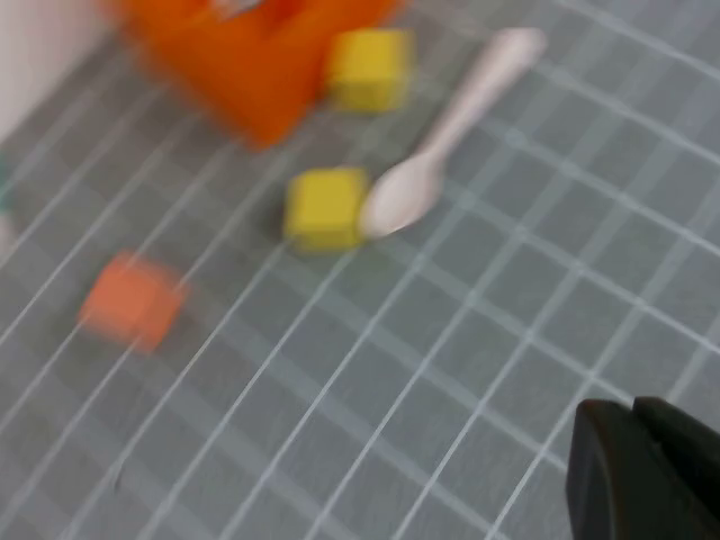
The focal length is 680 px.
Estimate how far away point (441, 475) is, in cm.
38.5
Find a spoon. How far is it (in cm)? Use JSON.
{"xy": [406, 191], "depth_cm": 41.2}
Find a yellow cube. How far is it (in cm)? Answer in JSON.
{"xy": [326, 197], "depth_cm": 40.8}
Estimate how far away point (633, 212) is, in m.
0.403
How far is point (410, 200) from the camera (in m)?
0.412
